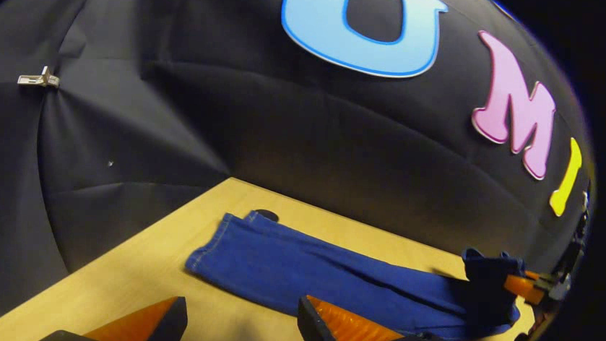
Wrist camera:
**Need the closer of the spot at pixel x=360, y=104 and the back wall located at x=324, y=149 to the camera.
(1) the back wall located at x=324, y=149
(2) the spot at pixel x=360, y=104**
2

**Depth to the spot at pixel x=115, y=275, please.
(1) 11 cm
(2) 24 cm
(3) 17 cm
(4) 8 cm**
3

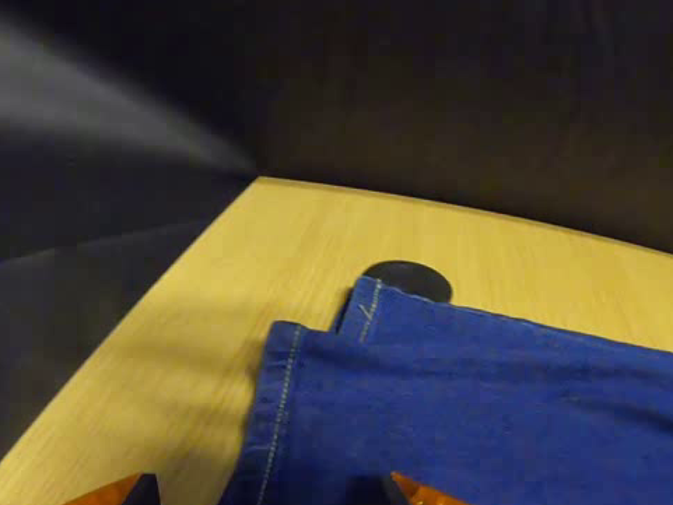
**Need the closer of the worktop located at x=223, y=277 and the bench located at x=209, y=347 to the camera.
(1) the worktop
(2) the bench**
2

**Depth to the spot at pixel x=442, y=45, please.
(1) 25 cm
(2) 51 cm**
1

